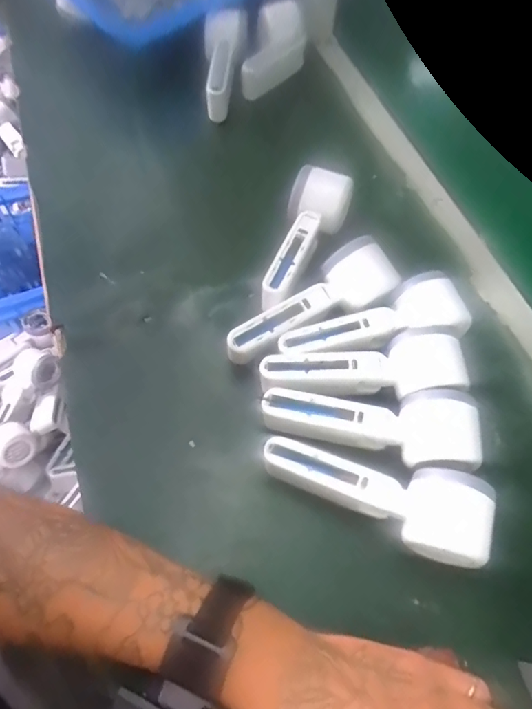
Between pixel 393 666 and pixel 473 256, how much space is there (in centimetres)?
38.2

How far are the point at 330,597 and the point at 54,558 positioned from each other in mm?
202

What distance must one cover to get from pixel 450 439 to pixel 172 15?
551 mm

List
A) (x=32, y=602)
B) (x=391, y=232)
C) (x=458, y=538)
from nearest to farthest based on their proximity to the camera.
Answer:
(x=32, y=602) → (x=458, y=538) → (x=391, y=232)

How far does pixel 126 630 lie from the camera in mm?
258

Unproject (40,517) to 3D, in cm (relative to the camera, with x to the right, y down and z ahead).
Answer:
(-13.8, 10.0, 28.8)

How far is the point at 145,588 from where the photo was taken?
0.872ft

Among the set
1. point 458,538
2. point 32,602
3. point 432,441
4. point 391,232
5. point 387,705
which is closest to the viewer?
point 387,705

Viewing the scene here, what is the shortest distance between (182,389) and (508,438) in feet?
0.920

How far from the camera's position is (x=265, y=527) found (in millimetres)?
373

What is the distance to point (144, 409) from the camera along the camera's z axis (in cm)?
41.3

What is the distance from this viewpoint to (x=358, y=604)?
0.351m

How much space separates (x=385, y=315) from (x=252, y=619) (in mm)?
253

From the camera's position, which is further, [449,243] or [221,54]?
[221,54]

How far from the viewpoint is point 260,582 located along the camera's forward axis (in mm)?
363

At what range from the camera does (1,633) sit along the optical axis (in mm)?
268

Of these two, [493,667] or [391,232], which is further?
[391,232]

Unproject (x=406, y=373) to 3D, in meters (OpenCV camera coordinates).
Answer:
(0.115, 0.015, 0.387)

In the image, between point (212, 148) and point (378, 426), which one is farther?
point (212, 148)

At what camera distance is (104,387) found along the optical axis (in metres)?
0.410

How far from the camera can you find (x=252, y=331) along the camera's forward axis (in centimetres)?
39.7

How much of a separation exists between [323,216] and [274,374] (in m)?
0.178

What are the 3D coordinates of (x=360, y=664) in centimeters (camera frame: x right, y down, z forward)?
(5.2, 17.1, 25.8)
